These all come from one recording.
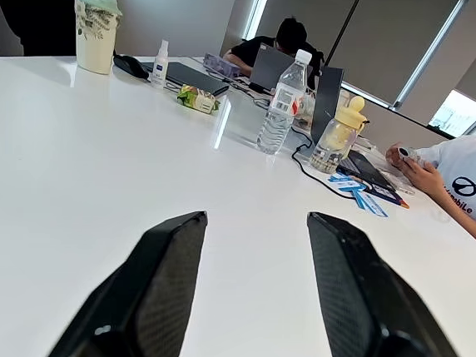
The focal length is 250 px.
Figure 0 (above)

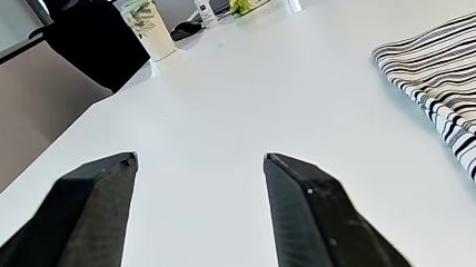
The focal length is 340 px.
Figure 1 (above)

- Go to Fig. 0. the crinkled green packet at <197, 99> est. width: 0.054 m
